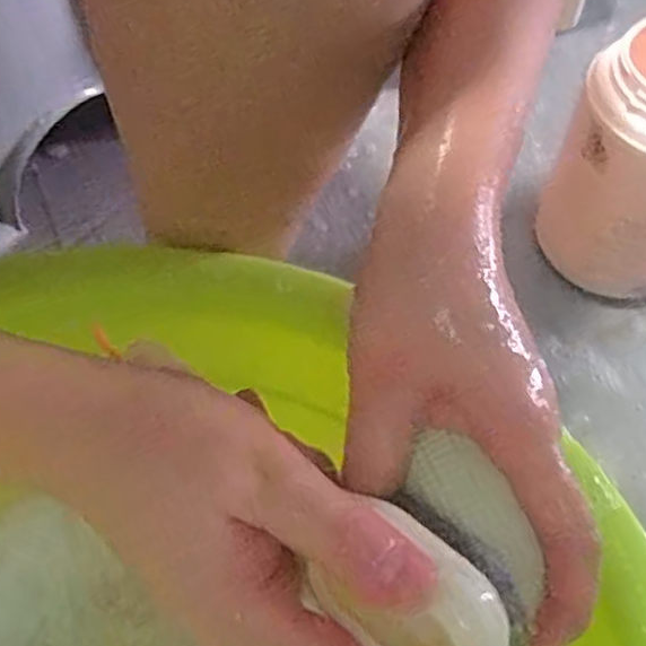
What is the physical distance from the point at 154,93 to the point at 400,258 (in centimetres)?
12.7

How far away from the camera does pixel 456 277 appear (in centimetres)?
23.2

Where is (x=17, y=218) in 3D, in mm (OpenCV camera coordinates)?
(-247, -87, 600)

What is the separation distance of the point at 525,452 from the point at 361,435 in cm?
5.4

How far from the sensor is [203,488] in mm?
209

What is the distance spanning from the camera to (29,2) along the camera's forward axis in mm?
508

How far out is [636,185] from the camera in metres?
0.452

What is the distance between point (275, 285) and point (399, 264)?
0.116m

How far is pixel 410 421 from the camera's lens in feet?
0.787

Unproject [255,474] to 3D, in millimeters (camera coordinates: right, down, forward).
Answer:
(-18, 43, 210)

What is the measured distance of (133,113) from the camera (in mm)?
307

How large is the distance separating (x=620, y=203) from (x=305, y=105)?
0.281 metres

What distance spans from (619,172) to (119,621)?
1.324 feet

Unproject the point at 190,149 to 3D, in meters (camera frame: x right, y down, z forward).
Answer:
(-0.056, -0.076, 0.311)

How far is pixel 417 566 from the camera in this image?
0.659ft

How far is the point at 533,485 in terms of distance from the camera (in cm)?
23.1

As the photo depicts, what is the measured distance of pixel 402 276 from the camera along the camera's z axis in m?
0.241
